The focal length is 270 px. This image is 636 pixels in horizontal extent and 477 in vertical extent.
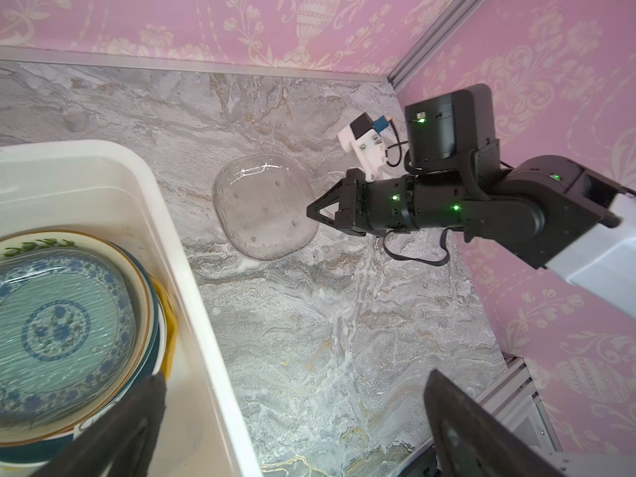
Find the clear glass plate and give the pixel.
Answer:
(263,207)

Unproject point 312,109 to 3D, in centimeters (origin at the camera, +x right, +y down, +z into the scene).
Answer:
(-1.4, -25.9, 57.4)

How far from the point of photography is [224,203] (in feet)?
1.401

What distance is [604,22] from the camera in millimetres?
472

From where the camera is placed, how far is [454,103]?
240 millimetres

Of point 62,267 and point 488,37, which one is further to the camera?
point 488,37

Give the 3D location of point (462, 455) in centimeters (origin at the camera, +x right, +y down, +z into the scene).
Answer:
(4.2, 5.9, 8.3)

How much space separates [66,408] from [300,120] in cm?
53.2

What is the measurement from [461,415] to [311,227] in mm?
423

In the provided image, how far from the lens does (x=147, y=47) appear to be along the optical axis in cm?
43.0

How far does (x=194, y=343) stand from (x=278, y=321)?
0.716 ft

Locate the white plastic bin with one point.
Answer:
(176,249)

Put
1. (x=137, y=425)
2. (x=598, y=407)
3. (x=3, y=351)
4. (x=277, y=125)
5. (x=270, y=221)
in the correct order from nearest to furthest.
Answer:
(x=137, y=425), (x=3, y=351), (x=270, y=221), (x=277, y=125), (x=598, y=407)

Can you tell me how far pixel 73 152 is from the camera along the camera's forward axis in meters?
0.195

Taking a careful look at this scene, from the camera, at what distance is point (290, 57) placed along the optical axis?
57.1cm

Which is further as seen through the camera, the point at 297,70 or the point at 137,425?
the point at 297,70

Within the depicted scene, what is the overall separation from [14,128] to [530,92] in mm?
861

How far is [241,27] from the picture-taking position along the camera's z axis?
18.31 inches

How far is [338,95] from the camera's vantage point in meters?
0.624
